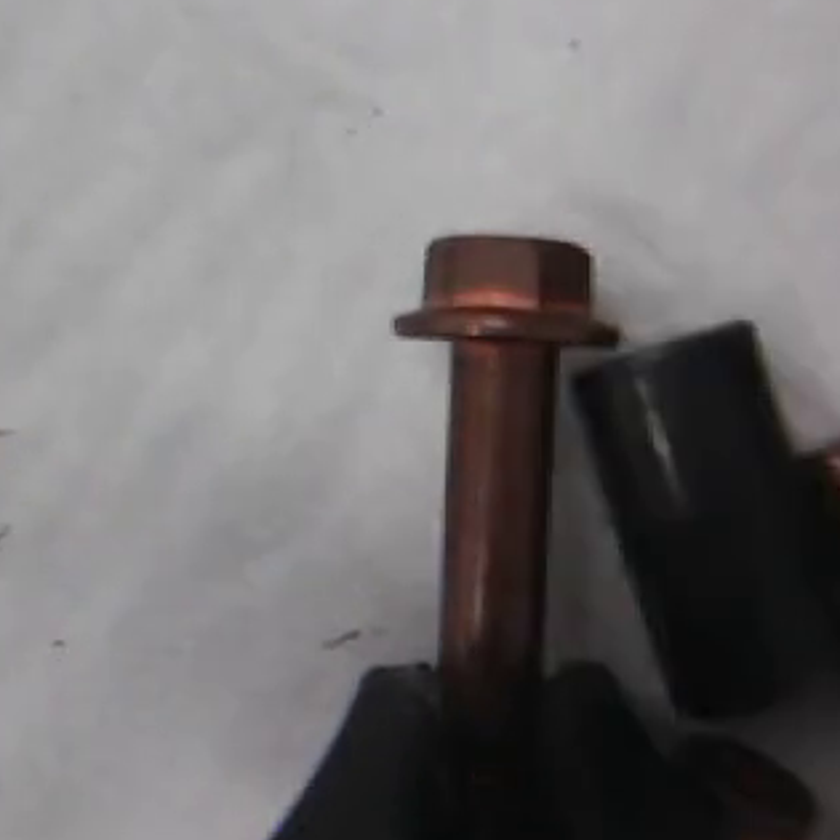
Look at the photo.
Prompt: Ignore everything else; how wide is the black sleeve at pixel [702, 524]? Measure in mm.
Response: 17mm.

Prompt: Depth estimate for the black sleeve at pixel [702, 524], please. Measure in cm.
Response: 11.6cm.

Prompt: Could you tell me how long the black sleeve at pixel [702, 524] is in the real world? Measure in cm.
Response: 3.4cm.

